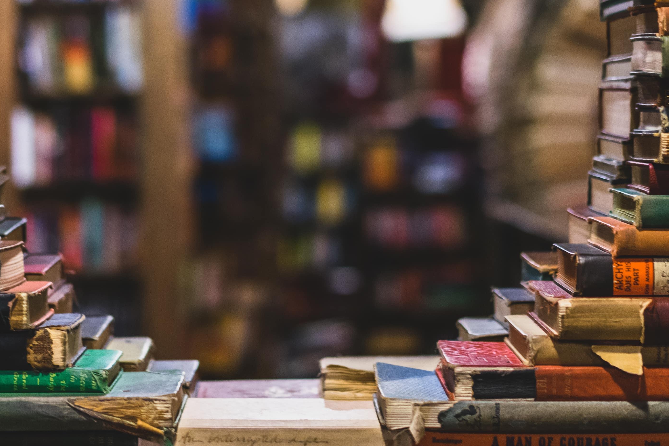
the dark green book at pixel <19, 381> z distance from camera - 31 inches
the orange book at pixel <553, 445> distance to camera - 31 inches
